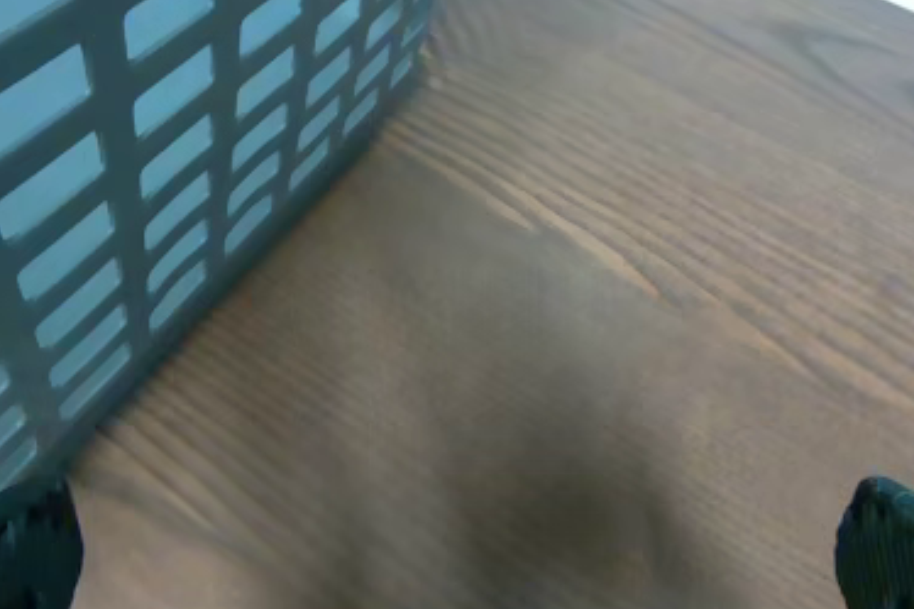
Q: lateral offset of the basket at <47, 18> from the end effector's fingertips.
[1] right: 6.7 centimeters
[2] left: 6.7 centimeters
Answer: 2
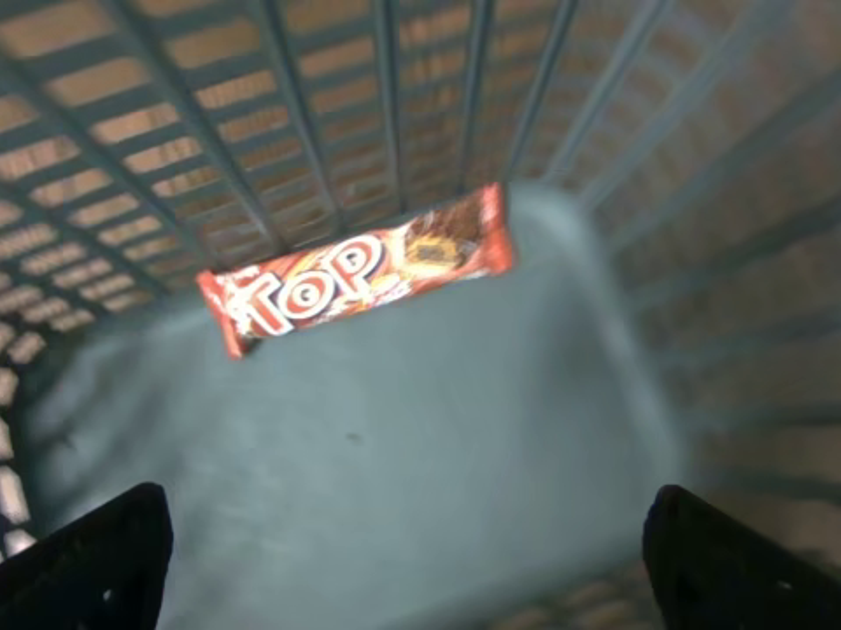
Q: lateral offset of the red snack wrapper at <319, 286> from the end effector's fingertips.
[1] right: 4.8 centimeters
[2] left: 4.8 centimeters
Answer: 2
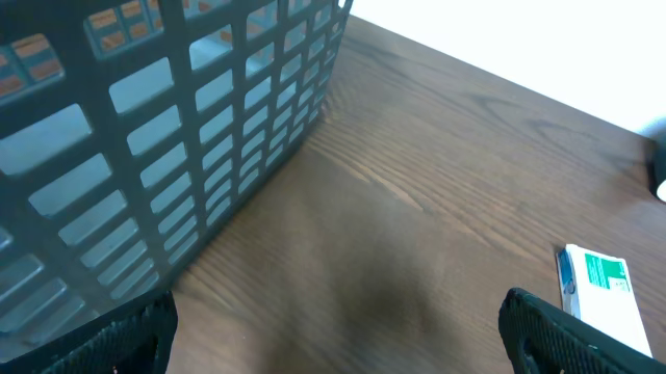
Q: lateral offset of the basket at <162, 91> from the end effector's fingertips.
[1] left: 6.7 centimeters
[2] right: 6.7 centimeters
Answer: 1
